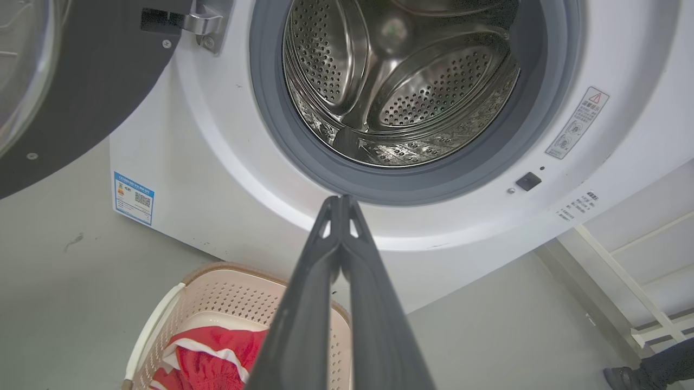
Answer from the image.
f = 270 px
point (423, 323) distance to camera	72.6 centimeters
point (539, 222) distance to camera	35.7 centimeters
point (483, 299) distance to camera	93.1 centimeters
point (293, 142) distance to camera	36.2 centimeters
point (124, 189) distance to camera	44.8 centimeters
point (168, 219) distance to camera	48.0 centimeters
